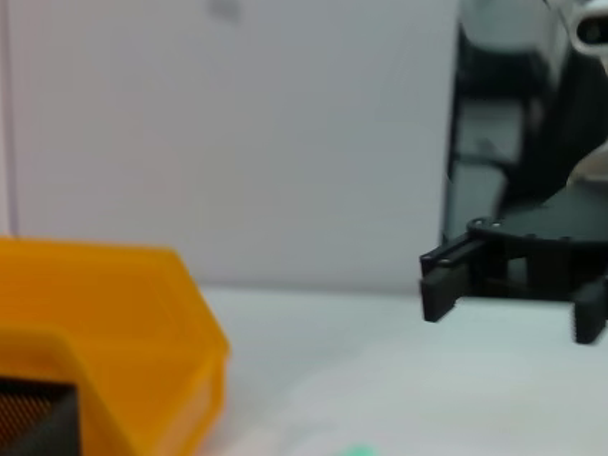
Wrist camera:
Roughly how far is the point at <56, 357> from the point at <204, 15> in the actual scene? Give it in millimeters.
=> roughly 463 millimeters
What's the length of the vector from the point at <12, 25> to the point at <99, 416>? Give it in millimeters.
=> roughly 511 millimeters
What depth would a depth sensor at the camera report for the point at <204, 15>? Give it in millimeters.
=> roughly 774 millimeters
Which is the more faraway one, the point at <56, 357> or the point at <95, 374>?
=> the point at <95, 374>
